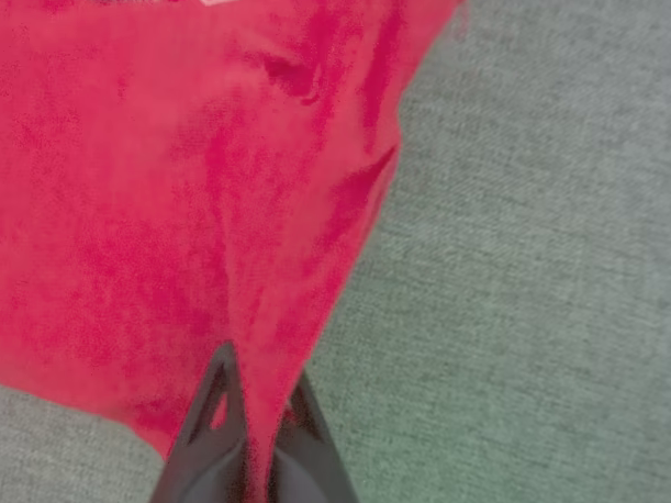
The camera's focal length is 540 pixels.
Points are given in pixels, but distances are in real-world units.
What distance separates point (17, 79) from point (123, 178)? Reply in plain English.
Around 0.034 m, point to point.
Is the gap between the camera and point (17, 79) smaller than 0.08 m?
no
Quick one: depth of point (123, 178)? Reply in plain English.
Approximately 0.112 m.
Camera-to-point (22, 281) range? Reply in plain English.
Approximately 0.112 m.
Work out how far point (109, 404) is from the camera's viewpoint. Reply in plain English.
0.114 m from the camera.
